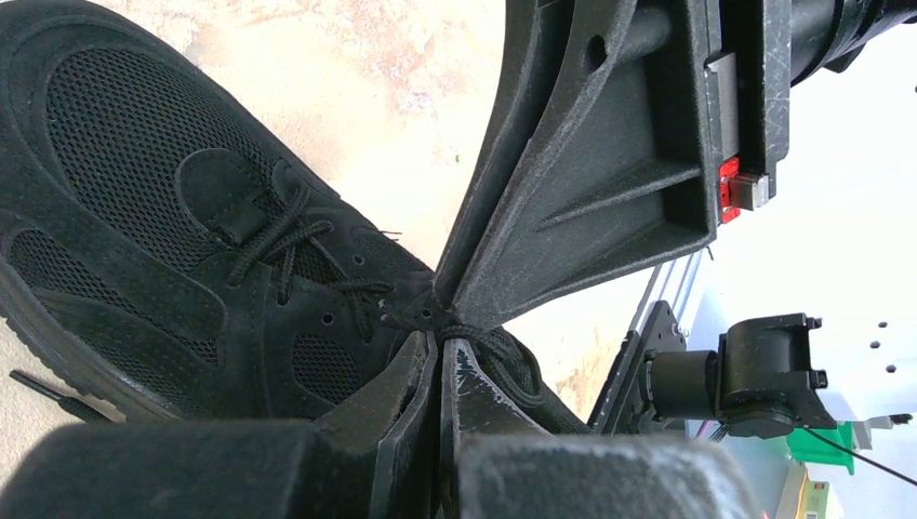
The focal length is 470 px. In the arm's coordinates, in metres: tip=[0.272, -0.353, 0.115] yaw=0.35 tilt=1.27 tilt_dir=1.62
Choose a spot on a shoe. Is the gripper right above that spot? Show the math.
Shoe: pixel (201, 280)
Where the gripper would land: (441, 342)
Gap right in the image ≈ -0.064 m
Gap up in the image ≈ 0.015 m
Image right, in the arm's axes = (cos(yaw), sin(yaw)) = (cos(0.35), sin(0.35)) = (0.939, 0.343)
Image up, in the arm's axes = (-sin(yaw), cos(yaw)) = (-0.343, 0.939)
Move = gap right * image right + gap up * image up = -0.064 * (0.939, 0.343) + 0.015 * (-0.343, 0.939) = (-0.065, -0.008) m
Target = tip + move = (0.272, -0.353) + (-0.065, -0.008) = (0.207, -0.361) m
Length of the move = sqrt((-0.065)^2 + (-0.008)^2) = 0.065 m
Lined up (within 0.02 m)? 0.065 >= 0.02, so no
